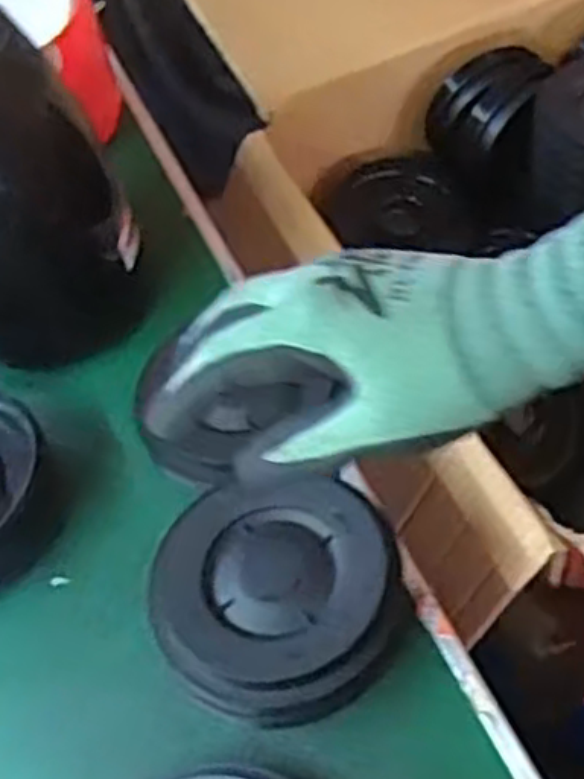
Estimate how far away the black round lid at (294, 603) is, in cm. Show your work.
Edges: (148, 605), (407, 605)
True span ~ 12.8 cm
Apparent span = 407 - 148 = 259 px
Focal length ~ 990 px
Distance = focal length * true span / apparent span = 990 * 12.8 / 259 = 48.9 cm
